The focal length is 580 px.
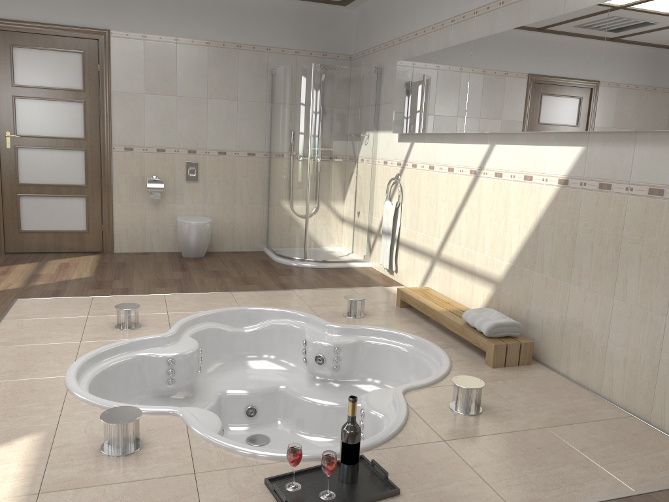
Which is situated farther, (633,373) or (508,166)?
(508,166)

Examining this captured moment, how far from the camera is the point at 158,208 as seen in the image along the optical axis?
589 centimetres

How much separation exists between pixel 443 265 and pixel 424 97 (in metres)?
1.31

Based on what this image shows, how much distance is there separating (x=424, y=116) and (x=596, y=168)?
5.91 ft

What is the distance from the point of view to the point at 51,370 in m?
2.88

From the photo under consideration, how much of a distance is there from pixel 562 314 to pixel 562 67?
4.31ft

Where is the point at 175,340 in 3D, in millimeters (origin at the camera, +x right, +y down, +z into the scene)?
(-961, 539, 3501)

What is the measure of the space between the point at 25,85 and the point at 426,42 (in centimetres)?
365

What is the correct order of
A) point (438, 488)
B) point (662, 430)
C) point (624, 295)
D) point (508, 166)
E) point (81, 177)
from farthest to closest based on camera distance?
point (81, 177), point (508, 166), point (624, 295), point (662, 430), point (438, 488)

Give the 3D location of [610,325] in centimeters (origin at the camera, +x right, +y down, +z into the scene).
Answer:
(136, 36, 284)

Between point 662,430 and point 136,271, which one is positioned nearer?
point 662,430

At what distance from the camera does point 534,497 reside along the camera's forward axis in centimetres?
202

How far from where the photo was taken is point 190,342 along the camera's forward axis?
3511mm

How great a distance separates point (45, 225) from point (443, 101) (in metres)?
3.95

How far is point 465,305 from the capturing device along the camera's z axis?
13.5ft

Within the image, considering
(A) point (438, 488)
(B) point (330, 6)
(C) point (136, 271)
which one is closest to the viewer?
(A) point (438, 488)

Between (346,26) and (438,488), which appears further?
(346,26)

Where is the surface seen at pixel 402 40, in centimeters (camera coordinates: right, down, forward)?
(59, -182, 503)

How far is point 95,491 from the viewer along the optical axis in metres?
1.93

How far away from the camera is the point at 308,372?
388 centimetres

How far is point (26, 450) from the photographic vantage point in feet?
7.05

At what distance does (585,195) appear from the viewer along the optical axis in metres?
2.99

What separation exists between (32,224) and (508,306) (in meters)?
4.48
